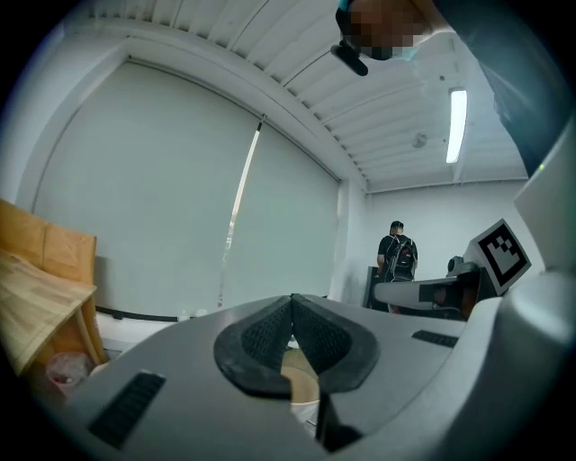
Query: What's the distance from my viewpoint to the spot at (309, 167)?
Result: 5.8 ft
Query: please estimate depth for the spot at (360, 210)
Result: 8.4 ft
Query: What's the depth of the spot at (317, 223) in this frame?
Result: 6.1 ft
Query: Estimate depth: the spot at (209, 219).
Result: 3.2 ft
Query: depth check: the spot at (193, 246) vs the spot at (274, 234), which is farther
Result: the spot at (274, 234)
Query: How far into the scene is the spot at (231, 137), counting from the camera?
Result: 3.5 ft
